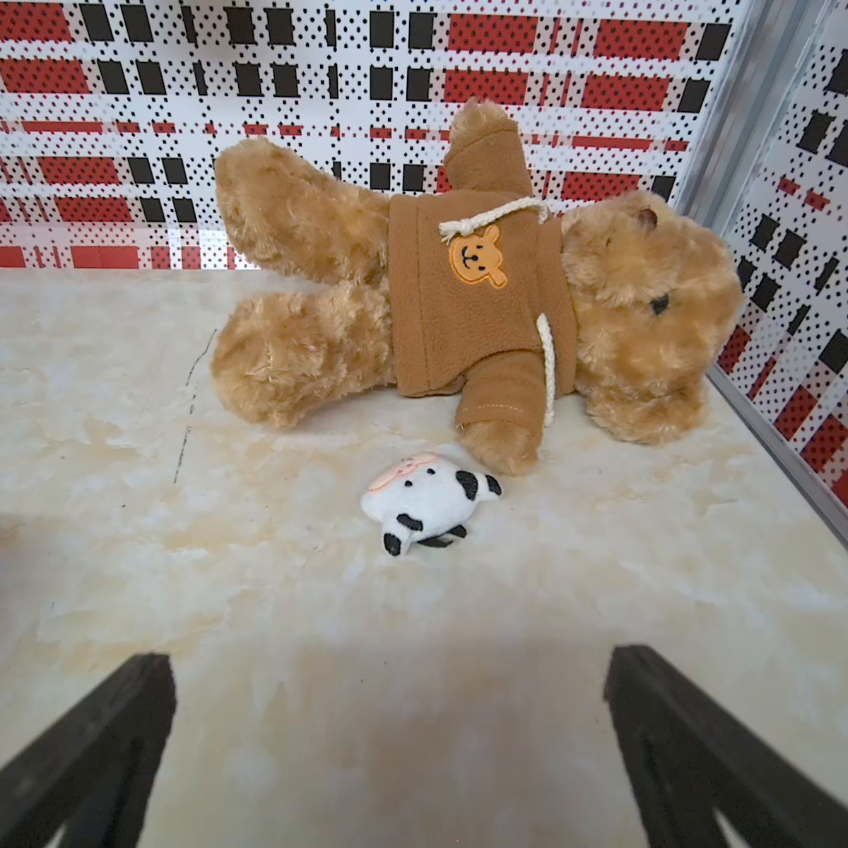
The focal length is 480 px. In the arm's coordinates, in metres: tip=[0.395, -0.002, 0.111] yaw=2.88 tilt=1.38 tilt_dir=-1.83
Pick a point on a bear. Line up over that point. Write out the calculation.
Bear: pixel (472, 293)
Spot straight below the gripper: (381, 842)
Offset right in the picture ≈ 0.047 m
Offset up in the picture ≈ 0.206 m
Picture right, in the arm's axes = (cos(yaw), sin(yaw)) = (cos(2.88), sin(2.88)) = (-0.966, 0.259)
Picture up, in the arm's axes = (-sin(yaw), cos(yaw)) = (-0.259, -0.966)
Move = offset right × picture right + offset up × picture up = 0.047 × (-0.966, 0.259) + 0.206 × (-0.259, -0.966) = (-0.099, -0.187) m
New position = tip + move = (0.395, -0.002) + (-0.099, -0.187) = (0.296, -0.189) m
Distance to move = √((-0.099)² + (-0.187)²) = 0.212 m
Lined up to begin with (within 0.02 m)? 0.212 ≥ 0.02, so no
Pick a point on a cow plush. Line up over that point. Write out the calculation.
Cow plush: pixel (425, 504)
Spot straight below the gripper: (381, 842)
Offset right in the picture ≈ 0.020 m
Offset up in the picture ≈ 0.115 m
Picture right, in the arm's axes = (cos(yaw), sin(yaw)) = (cos(2.88), sin(2.88)) = (-0.966, 0.259)
Picture up, in the arm's axes = (-sin(yaw), cos(yaw)) = (-0.259, -0.966)
Move = offset right × picture right + offset up × picture up = 0.020 × (-0.966, 0.259) + 0.115 × (-0.259, -0.966) = (-0.049, -0.106) m
New position = tip + move = (0.395, -0.002) + (-0.049, -0.106) = (0.346, -0.108) m
Distance to move = √((-0.049)² + (-0.106)²) = 0.117 m
Lined up to begin with (within 0.02 m)? 0.117 ≥ 0.02, so no
